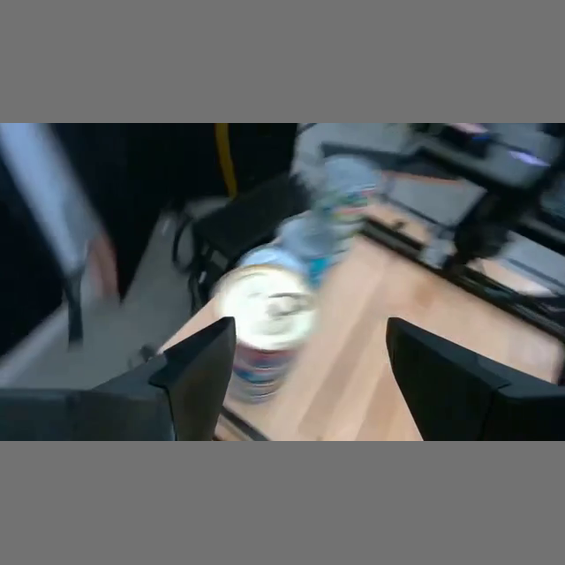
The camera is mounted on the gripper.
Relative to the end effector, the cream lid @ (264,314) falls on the left.
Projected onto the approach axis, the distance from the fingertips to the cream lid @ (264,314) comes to 19 cm.
